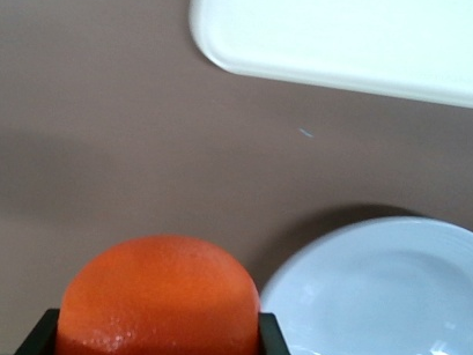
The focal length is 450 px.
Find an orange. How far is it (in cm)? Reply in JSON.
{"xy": [155, 354], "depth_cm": 12.2}
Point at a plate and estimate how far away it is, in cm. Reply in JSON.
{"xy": [405, 300], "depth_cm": 38.0}
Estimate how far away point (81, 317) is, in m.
0.132
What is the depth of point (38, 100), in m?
0.339
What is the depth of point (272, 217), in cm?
36.8
